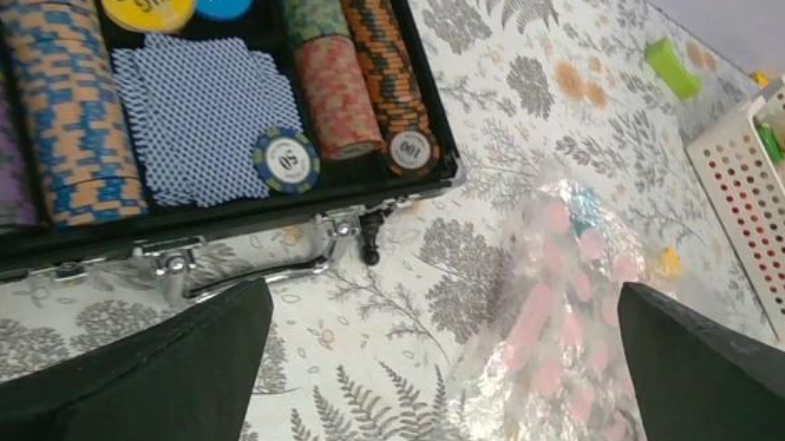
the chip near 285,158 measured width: 0.037 m.
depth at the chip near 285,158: 0.337 m.
